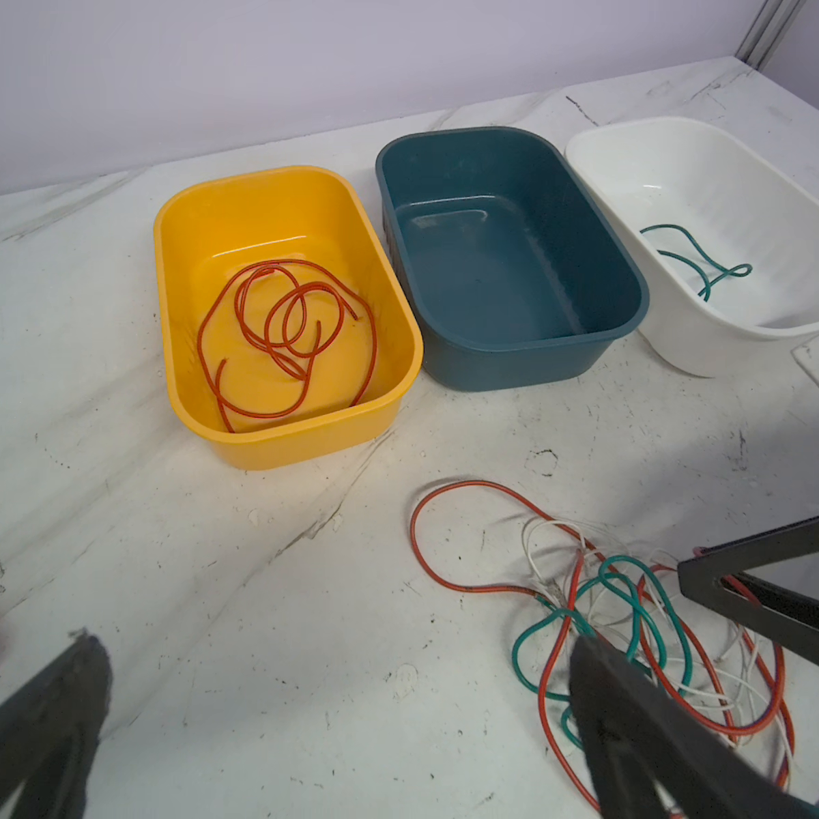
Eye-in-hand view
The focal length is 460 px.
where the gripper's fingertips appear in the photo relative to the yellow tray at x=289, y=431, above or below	Below.
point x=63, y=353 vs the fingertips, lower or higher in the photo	Higher.
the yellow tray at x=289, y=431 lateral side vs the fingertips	Left.
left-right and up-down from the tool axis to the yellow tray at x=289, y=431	3 cm to the left / 4 cm down.
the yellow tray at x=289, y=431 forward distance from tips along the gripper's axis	17 cm.
